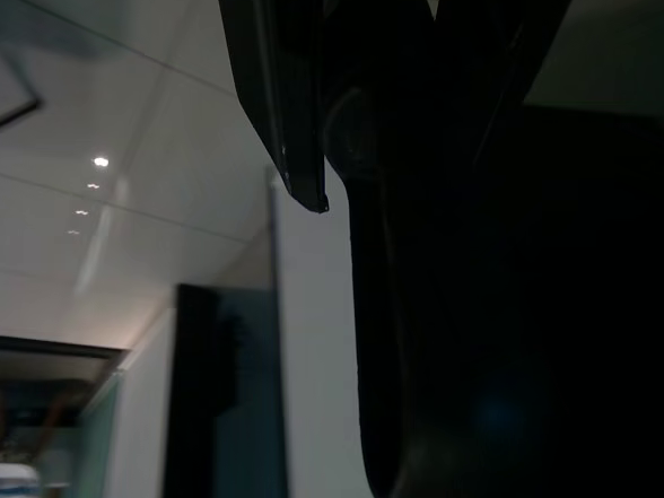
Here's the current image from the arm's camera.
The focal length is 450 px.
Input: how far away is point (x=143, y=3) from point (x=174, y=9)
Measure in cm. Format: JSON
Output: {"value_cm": 5.1}
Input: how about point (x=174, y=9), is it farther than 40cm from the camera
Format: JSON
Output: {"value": true}
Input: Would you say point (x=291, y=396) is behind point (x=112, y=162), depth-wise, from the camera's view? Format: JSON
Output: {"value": false}
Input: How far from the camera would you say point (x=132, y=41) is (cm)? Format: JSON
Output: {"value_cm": 82.7}
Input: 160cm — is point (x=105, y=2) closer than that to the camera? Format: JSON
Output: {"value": true}
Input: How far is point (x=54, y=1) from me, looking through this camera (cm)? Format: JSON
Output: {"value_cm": 77.3}
